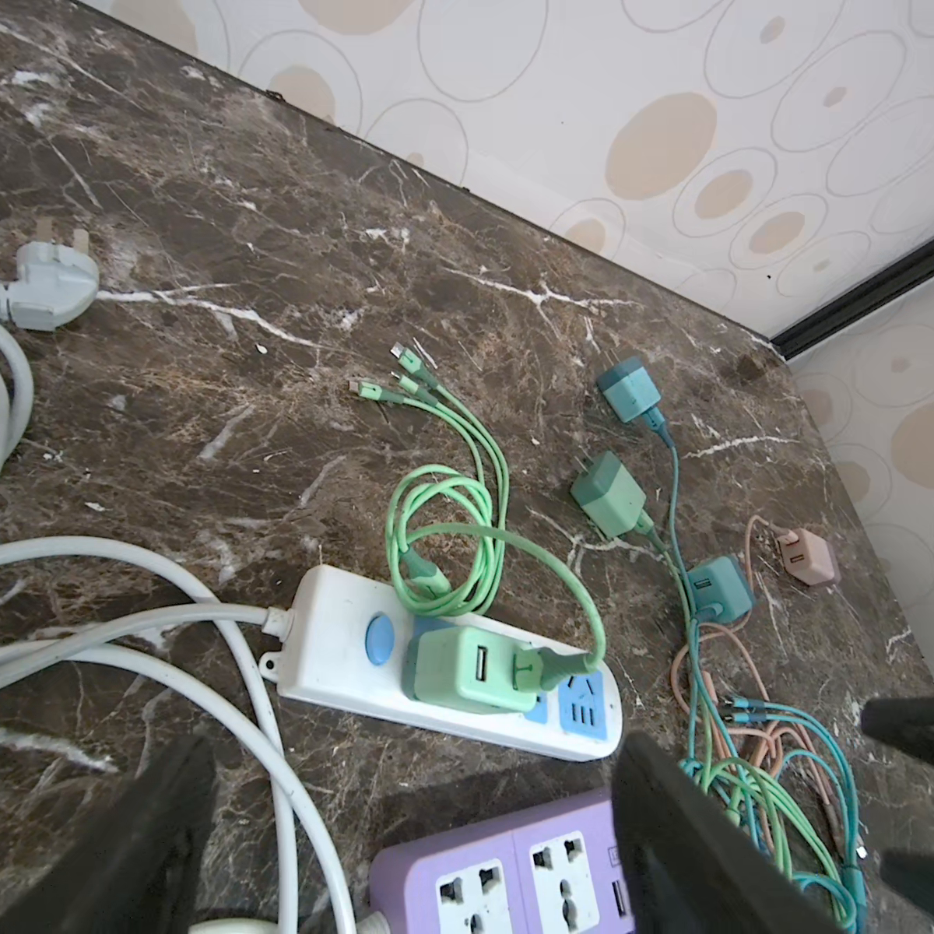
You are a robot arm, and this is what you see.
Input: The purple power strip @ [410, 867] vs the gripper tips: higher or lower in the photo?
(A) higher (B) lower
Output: B
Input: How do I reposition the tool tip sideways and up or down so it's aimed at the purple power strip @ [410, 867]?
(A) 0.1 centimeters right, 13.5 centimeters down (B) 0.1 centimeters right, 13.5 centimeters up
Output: A
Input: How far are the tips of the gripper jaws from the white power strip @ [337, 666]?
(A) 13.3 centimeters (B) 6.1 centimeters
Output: A
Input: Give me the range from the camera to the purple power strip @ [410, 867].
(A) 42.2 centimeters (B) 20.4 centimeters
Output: B
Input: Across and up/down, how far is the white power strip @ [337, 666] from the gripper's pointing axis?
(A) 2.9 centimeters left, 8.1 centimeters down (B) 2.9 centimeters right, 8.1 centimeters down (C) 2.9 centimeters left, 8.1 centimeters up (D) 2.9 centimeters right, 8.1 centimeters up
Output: A
